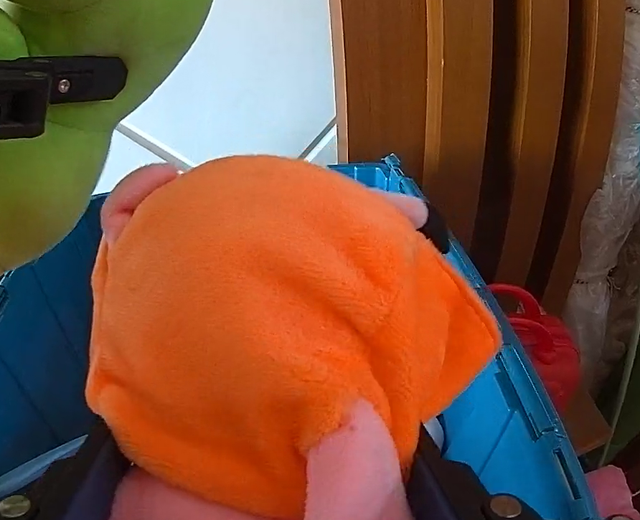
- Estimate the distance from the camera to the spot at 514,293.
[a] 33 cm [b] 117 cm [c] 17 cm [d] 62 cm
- d
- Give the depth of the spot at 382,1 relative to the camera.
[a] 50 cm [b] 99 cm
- a
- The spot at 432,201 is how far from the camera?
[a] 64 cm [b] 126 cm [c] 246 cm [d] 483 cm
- a
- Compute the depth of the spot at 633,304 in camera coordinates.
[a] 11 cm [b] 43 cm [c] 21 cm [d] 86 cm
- d
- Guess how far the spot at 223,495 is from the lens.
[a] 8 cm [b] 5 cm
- a
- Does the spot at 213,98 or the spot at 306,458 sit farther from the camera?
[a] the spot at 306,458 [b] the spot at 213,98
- b
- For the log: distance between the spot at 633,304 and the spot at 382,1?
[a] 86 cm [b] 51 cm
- a
